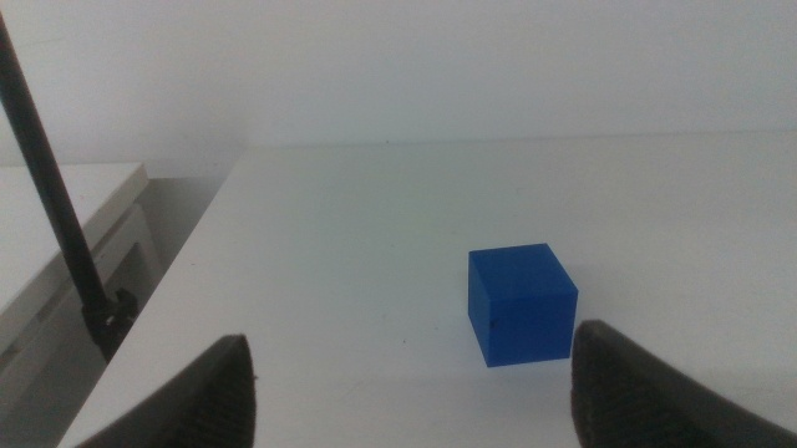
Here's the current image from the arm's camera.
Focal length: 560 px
Operator: To slide the blue cube near (x=521, y=288) toward the centre of the photo, which side of it should you push on, left or right?
Robot: right
Operator: Panning which way, left or right, would be a mistake if you want the blue cube near (x=521, y=288) centred in the shot?
Robot: left
